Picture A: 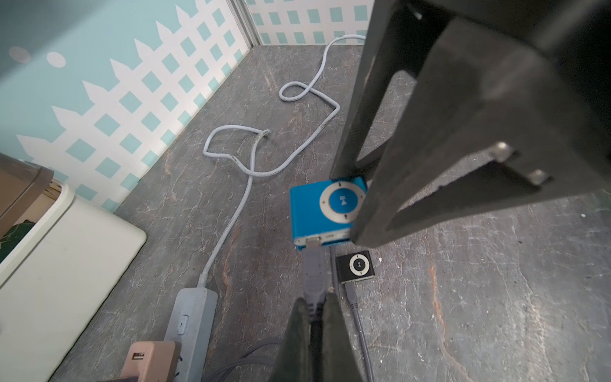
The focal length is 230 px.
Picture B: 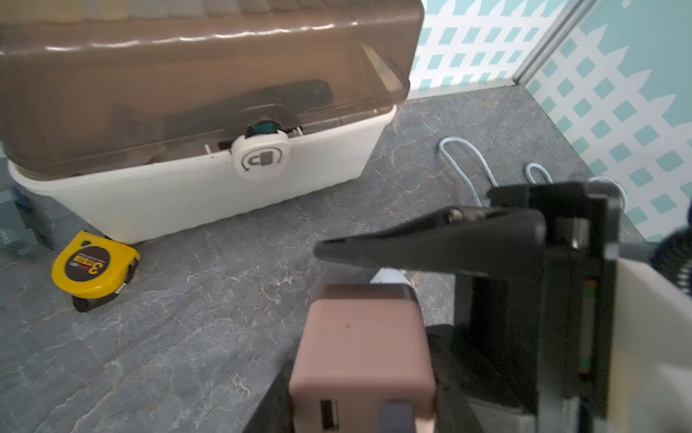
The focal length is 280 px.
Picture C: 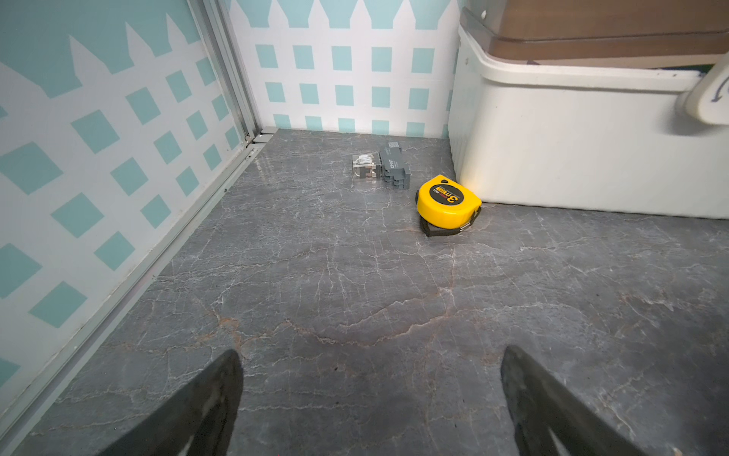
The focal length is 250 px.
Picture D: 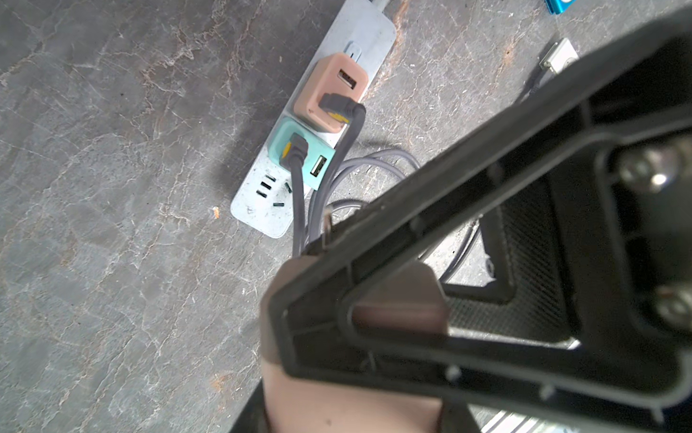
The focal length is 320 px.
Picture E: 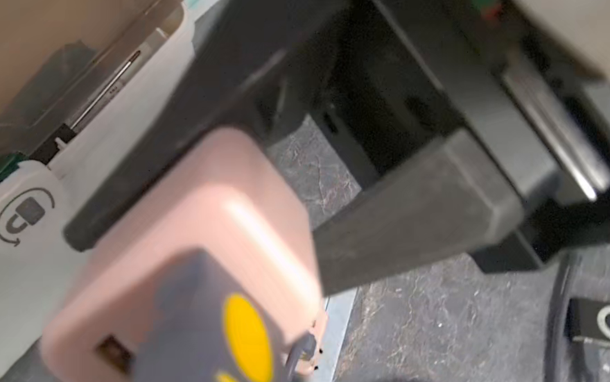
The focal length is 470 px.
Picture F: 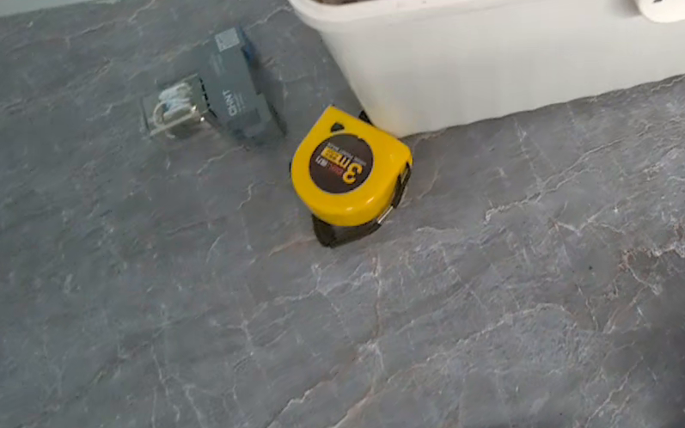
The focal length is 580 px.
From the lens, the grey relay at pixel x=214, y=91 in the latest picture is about 36.8 cm away.
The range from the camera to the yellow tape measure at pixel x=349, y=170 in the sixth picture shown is 32.7 cm.
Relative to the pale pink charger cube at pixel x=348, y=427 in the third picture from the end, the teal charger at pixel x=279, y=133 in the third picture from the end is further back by 12.2 cm.
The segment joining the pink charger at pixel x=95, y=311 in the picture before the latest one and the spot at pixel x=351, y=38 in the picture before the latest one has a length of 7.8 cm.
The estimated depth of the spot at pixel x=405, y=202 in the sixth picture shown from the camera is 34.1 cm.
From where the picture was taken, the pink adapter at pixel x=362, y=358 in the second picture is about 8.0 cm away.
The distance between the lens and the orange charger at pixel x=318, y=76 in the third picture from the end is 18.8 cm.
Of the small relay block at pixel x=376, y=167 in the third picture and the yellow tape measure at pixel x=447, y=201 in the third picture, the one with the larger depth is the small relay block.
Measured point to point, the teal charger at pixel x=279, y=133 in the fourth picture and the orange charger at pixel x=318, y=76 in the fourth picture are 4.0 cm apart.
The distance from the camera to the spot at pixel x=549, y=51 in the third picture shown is 18.0 cm.
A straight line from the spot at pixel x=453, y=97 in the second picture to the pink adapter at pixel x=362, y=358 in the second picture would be 61.6 cm long.
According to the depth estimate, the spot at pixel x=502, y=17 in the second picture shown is 52.8 cm from the camera.
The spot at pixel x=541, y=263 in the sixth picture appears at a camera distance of 30.9 cm.
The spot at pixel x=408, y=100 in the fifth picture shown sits 10.6 cm from the camera.
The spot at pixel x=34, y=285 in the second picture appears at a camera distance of 29.6 cm.
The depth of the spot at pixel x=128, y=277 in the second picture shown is 30.2 cm.
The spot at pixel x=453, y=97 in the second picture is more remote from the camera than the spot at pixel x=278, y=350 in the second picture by 27.3 cm.
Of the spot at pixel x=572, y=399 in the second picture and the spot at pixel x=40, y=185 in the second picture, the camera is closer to the spot at pixel x=572, y=399 in the second picture.
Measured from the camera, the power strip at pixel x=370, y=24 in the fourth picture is 22.8 cm away.
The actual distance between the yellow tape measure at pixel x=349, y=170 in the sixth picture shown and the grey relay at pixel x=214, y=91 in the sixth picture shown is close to 9.9 cm.
